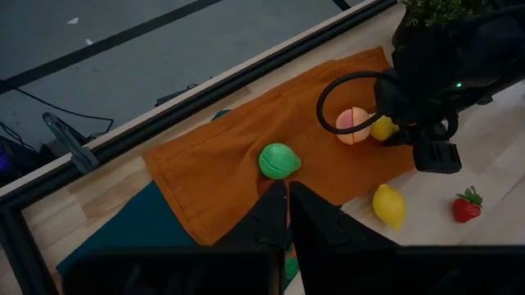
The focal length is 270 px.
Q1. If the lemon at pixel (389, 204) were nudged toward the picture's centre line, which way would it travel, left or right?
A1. left

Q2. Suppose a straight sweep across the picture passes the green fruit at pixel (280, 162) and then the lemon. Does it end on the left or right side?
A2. right

